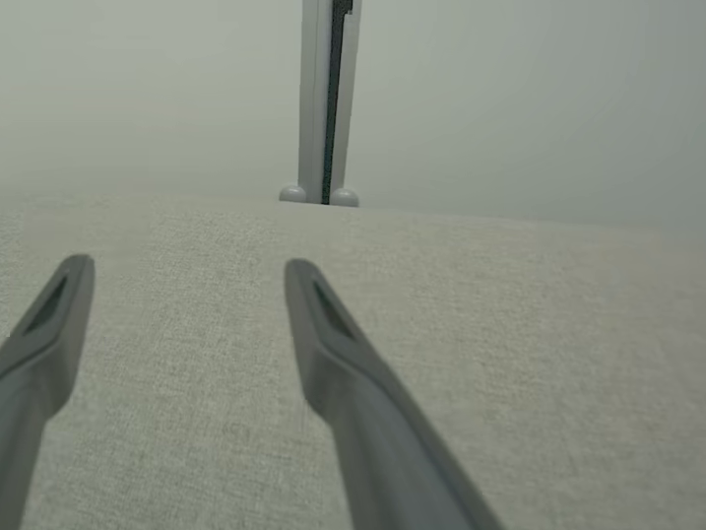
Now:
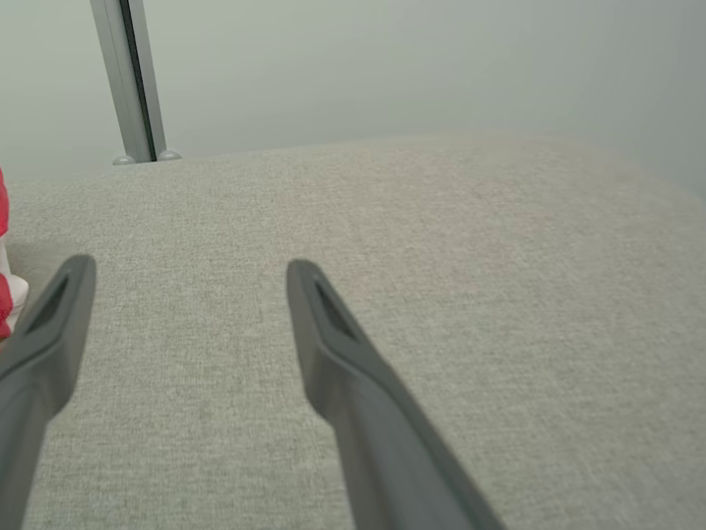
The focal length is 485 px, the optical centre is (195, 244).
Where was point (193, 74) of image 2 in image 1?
[395, 113]
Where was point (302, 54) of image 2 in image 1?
[531, 110]
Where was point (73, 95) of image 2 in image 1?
[258, 116]
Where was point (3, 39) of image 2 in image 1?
[202, 52]
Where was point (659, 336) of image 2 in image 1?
out of view
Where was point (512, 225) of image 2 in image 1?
out of view
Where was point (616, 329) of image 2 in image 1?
out of view
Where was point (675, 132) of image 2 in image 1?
out of view
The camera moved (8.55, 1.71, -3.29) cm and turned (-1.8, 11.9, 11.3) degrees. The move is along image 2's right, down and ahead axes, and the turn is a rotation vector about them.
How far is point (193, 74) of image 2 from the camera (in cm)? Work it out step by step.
Match in image 1: (395, 113)
Lens distortion: small
Corrected for the turn = (395, 113) rotated by (1.8, -11.9, -11.3) degrees = (258, 79)
Parallax in x = 258 − 193 = 65 px
Pixels from centre = 258 − 195 = 63 px
Depth = (focal length × move right − pixels from centre × move ahead) / parallax = (485 × 8.55 − 63 × (-3.29)) / 65 = (4146.75 − (-207.27)) / 65 = 4354.02 / 65 = 67.0 cm
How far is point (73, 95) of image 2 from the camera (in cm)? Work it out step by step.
Match in image 1: (258, 116)
Lens distortion: small
Corrected for the turn = (258, 116) rotated by (1.8, -11.9, -11.3) degrees = (130, 100)
Parallax in x = 130 − 73 = 57 px
Pixels from centre = 130 − 195 = -65 px
Depth = (focal length × move right − pixels from centre × move ahead) / parallax = (485 × 8.55 − (-65) × (-3.29)) / 57 = (4146.75 − 213.85) / 57 = 3932.9 / 57 = 69.0 cm
